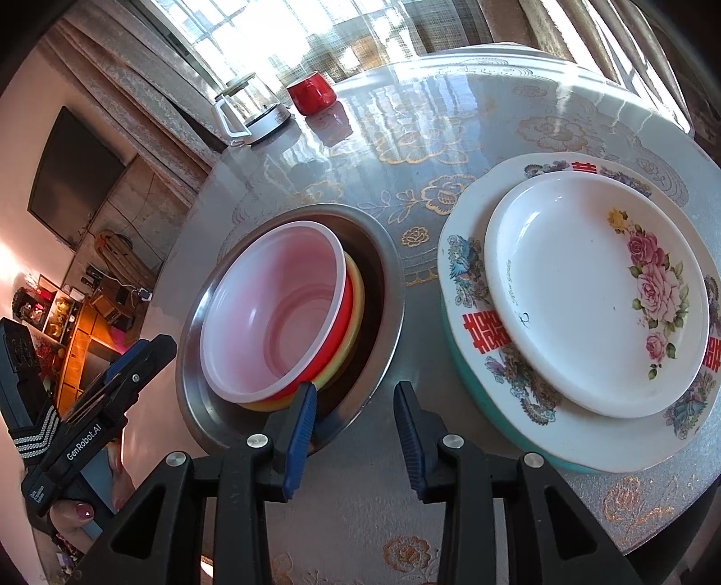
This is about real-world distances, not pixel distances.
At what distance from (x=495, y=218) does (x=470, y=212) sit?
0.02 meters

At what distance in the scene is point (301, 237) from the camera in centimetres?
16.6

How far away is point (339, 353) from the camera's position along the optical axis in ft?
0.42

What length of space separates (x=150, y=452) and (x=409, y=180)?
1.350ft

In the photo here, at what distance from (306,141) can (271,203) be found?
0.17m

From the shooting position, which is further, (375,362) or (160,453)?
(160,453)

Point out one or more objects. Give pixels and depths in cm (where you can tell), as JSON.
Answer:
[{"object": "large patterned plate", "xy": [469, 288], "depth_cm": 12.5}, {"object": "steel basin", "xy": [381, 252], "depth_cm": 13.7}, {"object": "small white rose plate", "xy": [595, 288]}, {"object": "translucent white bowl", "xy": [271, 311], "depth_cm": 19.5}]

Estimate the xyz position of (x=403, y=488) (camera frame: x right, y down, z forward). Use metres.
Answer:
(0.026, 0.095, 0.127)

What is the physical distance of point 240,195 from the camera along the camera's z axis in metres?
0.40

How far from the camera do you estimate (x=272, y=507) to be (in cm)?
14.9

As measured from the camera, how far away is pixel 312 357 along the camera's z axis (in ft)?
0.39

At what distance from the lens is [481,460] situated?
0.07 m

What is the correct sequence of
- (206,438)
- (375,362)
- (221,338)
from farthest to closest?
(221,338), (206,438), (375,362)

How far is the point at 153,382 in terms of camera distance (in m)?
0.28

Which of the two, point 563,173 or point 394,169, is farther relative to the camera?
point 394,169

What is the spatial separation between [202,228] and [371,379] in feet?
1.47

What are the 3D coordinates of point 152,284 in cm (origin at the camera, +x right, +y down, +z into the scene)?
(-134.1, -19.5, 146.4)

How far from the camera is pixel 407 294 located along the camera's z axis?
18.2cm
